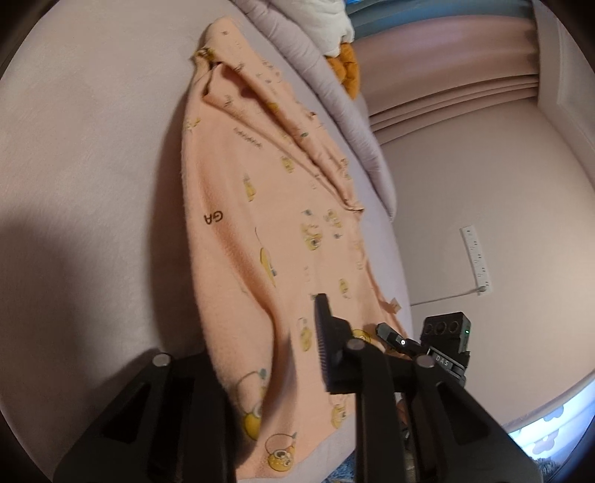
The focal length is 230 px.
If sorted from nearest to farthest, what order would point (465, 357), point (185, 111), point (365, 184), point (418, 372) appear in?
point (418, 372), point (185, 111), point (465, 357), point (365, 184)

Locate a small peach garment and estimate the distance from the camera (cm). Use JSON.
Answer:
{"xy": [260, 208], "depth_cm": 15.8}

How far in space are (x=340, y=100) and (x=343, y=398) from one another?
64.0cm

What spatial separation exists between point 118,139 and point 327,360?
5.24 inches

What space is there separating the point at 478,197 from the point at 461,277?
1.695ft

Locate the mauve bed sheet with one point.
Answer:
[93, 167]

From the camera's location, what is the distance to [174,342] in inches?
3.01

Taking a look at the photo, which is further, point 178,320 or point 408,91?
point 408,91

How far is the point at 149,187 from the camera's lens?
0.086m

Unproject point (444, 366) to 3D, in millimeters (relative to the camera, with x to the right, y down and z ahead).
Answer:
(159, 134, 183)

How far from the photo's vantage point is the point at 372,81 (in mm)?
1127

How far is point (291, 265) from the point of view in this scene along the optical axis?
17.0 centimetres

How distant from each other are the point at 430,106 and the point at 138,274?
180.1 cm

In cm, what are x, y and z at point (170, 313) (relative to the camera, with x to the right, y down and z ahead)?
(-5.2, 2.9, 7.9)

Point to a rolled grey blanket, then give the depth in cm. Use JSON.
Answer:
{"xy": [334, 100], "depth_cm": 52.1}

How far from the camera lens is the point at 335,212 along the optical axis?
1.026 feet

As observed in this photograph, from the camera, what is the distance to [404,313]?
2.070 feet

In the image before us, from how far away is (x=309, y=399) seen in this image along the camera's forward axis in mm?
128

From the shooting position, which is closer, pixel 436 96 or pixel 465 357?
pixel 465 357

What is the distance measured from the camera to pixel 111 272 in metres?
0.062
